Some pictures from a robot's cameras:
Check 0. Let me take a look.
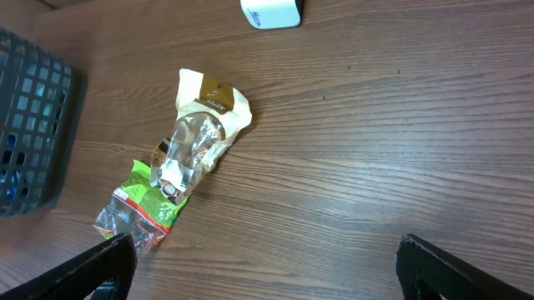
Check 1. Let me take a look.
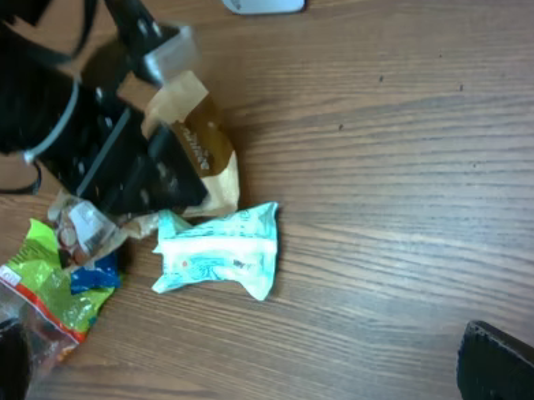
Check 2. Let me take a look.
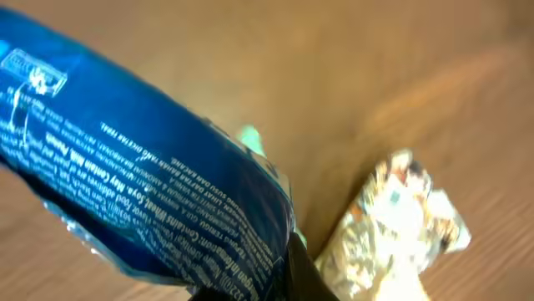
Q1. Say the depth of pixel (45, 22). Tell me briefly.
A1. 29.2 centimeters or so.

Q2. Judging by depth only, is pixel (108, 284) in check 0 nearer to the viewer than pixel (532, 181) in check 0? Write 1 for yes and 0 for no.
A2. 1

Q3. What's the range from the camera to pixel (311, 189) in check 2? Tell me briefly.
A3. 30.9 centimeters from the camera.

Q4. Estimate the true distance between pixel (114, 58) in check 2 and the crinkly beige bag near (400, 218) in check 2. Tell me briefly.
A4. They're about 34.3 centimeters apart.

